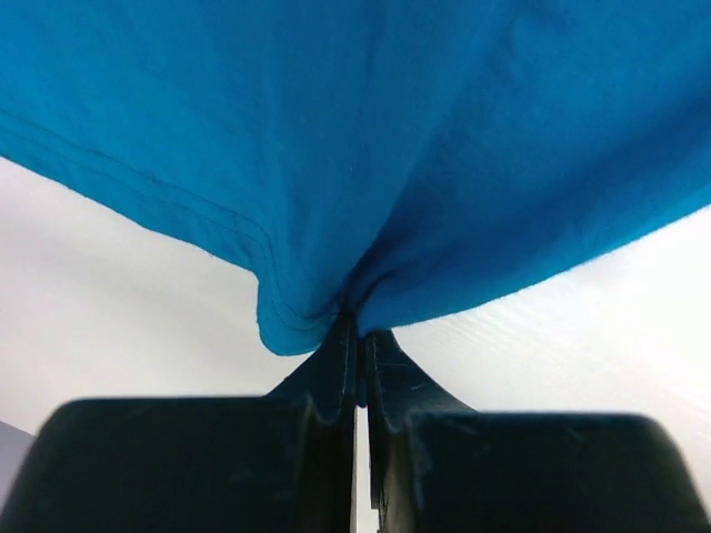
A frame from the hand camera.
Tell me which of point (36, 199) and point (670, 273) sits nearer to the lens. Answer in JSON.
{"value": "point (670, 273)"}
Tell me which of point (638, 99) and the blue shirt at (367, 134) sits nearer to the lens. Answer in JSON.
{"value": "point (638, 99)"}
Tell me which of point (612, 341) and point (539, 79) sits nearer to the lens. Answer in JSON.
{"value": "point (539, 79)"}
